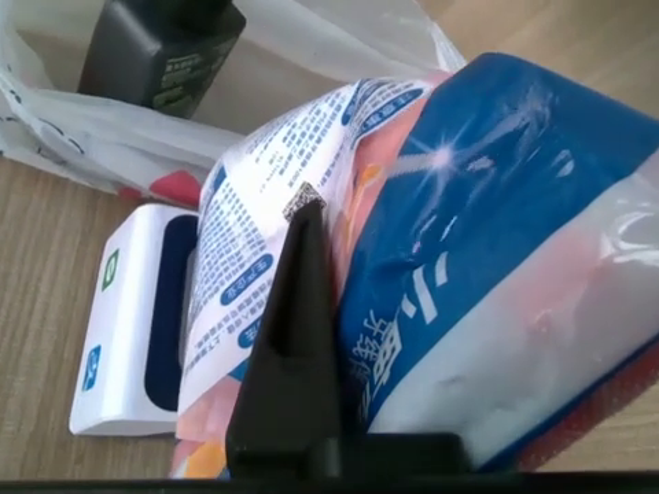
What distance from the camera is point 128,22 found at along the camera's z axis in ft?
0.602

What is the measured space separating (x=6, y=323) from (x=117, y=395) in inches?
2.53

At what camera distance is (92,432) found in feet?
0.576

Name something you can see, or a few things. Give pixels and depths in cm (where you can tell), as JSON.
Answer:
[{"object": "dark bottle", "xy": [164, 55], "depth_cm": 18.8}, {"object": "shopping bag", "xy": [11, 102]}, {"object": "white scanner", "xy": [128, 342], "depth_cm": 16.1}]

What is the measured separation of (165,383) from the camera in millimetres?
166

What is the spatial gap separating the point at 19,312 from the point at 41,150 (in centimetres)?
8.1

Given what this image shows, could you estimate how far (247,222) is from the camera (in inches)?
5.74

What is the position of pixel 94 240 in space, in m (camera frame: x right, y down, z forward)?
(-0.116, -0.003, 0.212)

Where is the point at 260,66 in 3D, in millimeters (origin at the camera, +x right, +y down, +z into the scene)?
(-51, -132, 324)

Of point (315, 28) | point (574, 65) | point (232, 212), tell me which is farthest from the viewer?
point (574, 65)

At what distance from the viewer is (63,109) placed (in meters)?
0.191

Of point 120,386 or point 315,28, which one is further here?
point 315,28

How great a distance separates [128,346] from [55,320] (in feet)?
0.178

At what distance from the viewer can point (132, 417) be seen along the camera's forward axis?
0.158 meters

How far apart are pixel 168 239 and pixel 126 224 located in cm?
2.0

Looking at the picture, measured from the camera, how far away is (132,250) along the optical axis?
0.553ft

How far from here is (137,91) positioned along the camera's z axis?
7.80 inches
